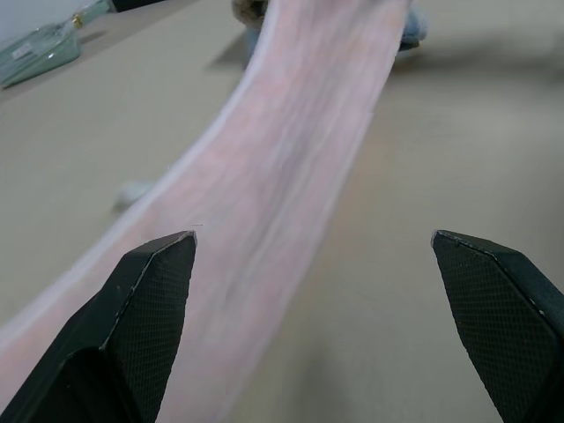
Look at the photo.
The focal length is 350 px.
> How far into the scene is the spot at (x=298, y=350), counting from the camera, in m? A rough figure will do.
0.14
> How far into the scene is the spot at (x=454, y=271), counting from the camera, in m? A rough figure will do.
0.09
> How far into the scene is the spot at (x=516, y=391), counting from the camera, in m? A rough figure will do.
0.07
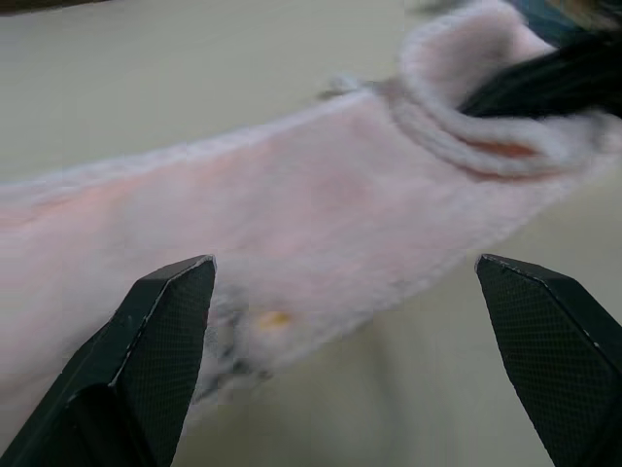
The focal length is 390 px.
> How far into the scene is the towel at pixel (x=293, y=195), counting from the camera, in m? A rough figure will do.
0.17
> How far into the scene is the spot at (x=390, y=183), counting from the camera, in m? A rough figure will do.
0.18
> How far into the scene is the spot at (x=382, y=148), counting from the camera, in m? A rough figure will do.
0.20
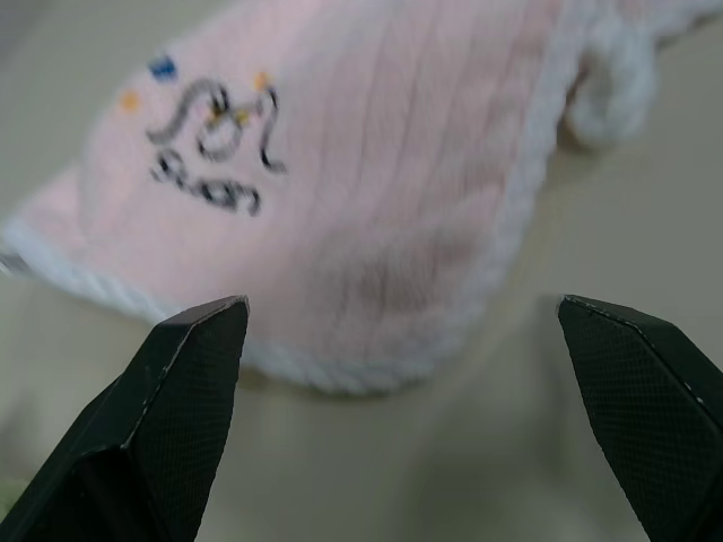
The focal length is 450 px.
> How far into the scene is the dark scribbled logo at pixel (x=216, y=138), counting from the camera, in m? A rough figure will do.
0.16
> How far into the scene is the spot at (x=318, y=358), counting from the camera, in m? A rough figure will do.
0.12
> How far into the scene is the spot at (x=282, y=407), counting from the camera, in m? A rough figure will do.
0.12
